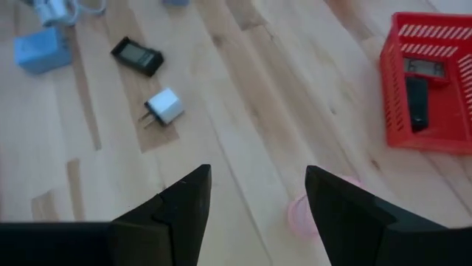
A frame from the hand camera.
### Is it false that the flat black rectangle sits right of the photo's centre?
yes

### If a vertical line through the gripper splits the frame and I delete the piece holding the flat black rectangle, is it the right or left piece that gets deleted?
left

